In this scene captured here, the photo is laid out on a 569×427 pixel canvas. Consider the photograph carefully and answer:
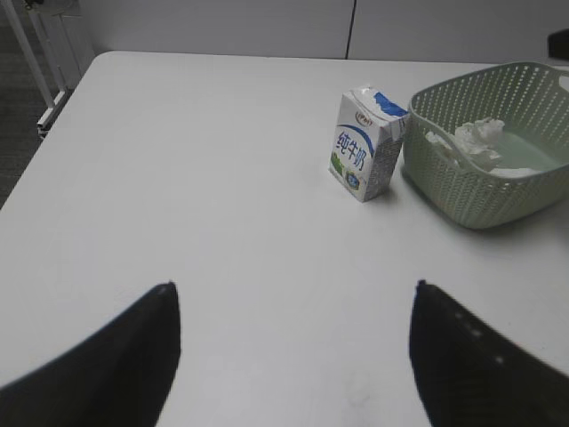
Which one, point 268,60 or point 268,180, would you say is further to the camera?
point 268,60

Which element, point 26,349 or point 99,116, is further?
point 99,116

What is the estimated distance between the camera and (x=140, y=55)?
685 millimetres

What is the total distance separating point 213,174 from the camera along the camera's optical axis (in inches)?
19.45

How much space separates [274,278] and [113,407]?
1.058ft

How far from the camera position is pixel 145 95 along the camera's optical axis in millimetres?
605

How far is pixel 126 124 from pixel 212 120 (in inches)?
4.22

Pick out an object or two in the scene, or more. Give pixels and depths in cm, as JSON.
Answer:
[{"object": "basket", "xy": [484, 152], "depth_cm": 46.3}, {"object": "carton", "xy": [366, 143], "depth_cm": 41.8}]

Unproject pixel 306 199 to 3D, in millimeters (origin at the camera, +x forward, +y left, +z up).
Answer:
(470, -23, -1)

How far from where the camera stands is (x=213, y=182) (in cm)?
48.5

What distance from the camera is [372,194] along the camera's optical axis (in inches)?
18.29

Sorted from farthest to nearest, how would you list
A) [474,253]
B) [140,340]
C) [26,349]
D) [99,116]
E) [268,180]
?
[99,116] → [268,180] → [474,253] → [26,349] → [140,340]

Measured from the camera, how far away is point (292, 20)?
663mm

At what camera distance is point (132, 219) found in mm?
447

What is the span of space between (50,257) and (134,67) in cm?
35.1

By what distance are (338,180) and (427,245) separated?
12.0cm

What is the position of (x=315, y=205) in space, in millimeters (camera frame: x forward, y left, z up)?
(464, -33, -7)

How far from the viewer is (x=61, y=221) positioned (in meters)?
0.445
